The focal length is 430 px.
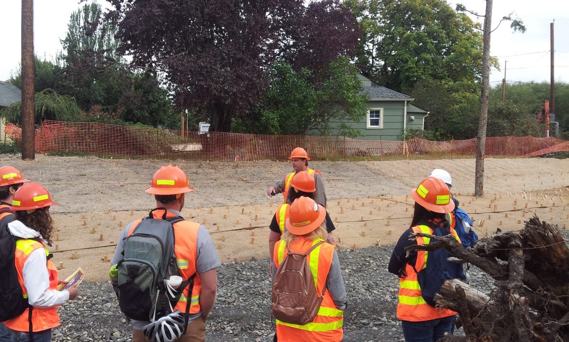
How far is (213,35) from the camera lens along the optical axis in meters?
17.7

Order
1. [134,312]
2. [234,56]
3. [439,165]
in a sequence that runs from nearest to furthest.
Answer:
[134,312]
[234,56]
[439,165]

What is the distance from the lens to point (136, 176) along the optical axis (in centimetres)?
1484

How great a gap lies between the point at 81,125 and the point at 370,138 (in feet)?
58.3

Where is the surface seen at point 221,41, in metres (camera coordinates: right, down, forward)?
(-2.64, -5.41, 17.77)

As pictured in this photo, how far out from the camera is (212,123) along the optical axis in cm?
2044

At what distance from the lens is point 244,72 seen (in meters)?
17.0

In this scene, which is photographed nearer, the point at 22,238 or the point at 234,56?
the point at 22,238

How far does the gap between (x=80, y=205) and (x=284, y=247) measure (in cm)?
970

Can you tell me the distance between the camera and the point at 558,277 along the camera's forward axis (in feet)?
8.37

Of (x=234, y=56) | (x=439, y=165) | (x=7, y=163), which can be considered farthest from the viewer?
(x=439, y=165)

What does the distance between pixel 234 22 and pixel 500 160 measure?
1705 centimetres

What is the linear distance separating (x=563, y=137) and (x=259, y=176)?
30.5 metres

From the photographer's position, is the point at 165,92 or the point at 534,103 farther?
the point at 534,103

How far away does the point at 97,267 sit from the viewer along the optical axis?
628 cm

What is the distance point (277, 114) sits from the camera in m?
19.9

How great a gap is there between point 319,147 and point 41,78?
2231 cm

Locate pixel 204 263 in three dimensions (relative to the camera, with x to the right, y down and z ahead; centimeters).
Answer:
(-49, 56, 258)

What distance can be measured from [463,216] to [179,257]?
7.89 ft

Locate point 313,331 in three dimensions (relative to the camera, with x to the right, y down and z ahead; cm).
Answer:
(19, 103, 273)

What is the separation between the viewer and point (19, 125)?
21.2m

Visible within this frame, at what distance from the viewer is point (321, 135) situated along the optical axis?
2273 centimetres

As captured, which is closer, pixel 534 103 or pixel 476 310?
pixel 476 310
